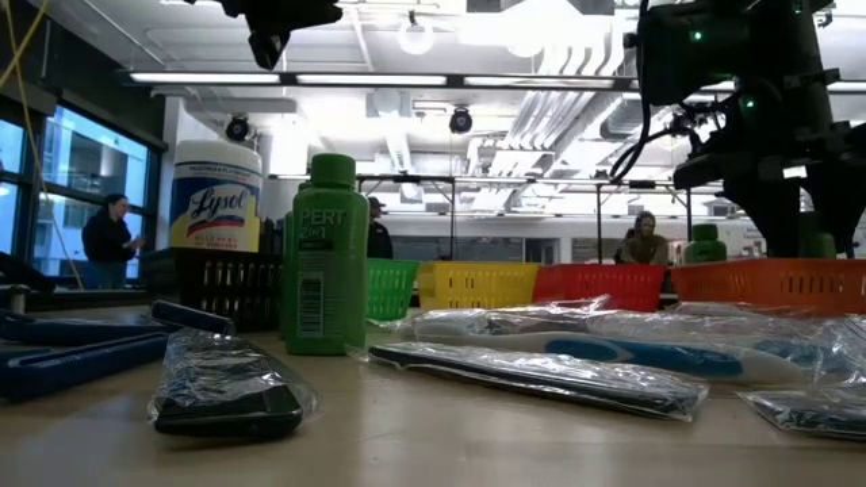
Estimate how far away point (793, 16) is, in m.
0.338
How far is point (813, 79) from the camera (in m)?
0.337
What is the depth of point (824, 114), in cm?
33.7
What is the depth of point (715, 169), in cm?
33.0
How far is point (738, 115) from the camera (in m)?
0.387
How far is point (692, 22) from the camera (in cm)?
33.5
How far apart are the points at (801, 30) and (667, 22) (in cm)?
10.3
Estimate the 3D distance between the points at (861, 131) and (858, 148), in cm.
1.4
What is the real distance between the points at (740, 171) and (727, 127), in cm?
8.8
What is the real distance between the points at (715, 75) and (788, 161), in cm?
9.6
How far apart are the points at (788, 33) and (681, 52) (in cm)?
8.9
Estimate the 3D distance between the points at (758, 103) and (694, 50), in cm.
7.8
